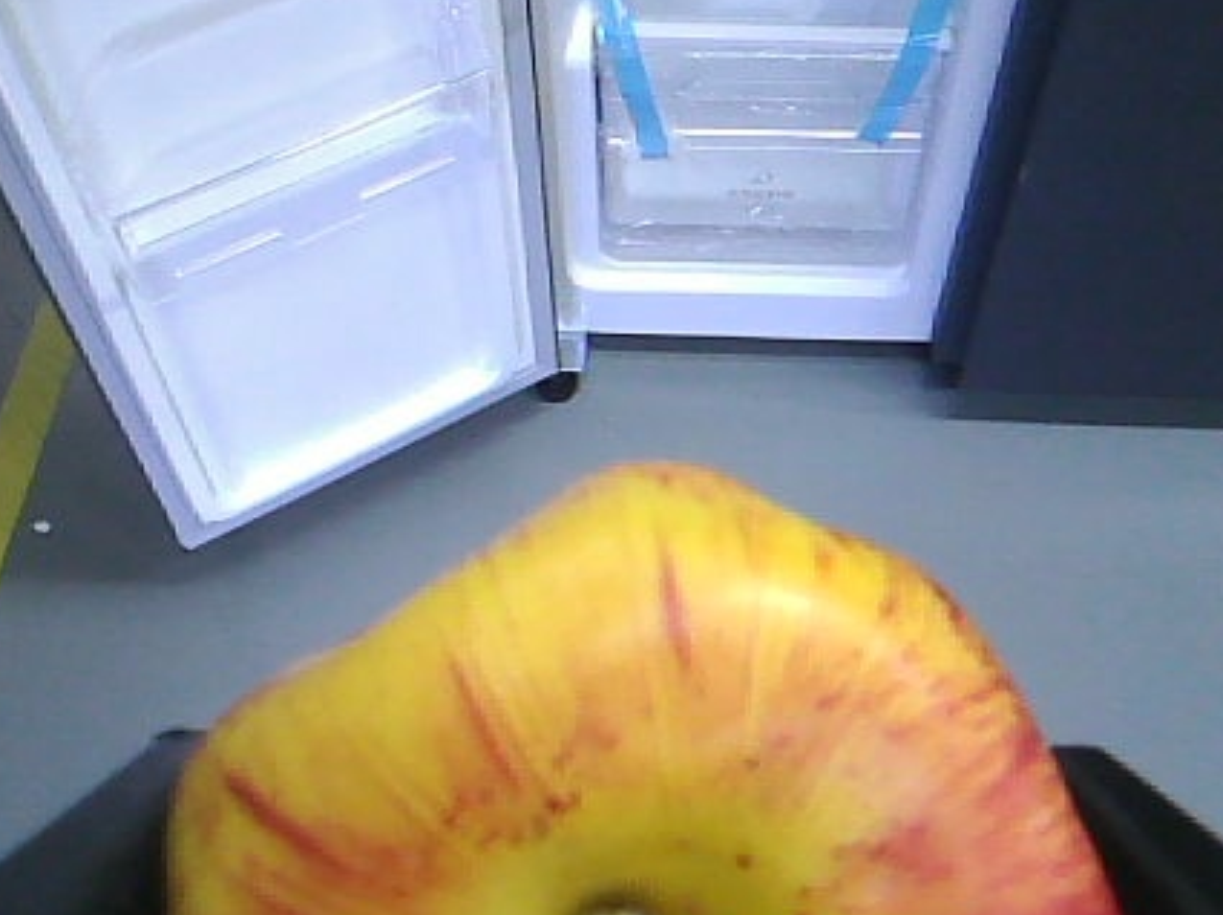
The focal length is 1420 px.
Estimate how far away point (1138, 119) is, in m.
1.06
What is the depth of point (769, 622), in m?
0.10
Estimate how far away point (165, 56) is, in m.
0.87
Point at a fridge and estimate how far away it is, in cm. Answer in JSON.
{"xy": [346, 128], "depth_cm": 98.4}
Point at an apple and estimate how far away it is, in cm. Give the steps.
Location: (654, 884)
Opposite edges: (168, 843), (1089, 843)
Apparent size = 1089 - 168 = 921 px
Real size ≈ 6.3 cm
Distance = focal length · real size / apparent size = 1420 · 6.3 / 921 = 9.7 cm
